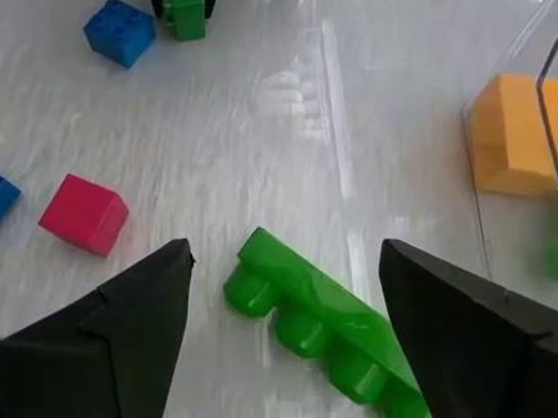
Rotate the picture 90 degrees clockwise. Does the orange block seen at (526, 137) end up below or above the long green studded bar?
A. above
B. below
B
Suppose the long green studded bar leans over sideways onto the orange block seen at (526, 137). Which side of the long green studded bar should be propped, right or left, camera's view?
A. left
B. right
B
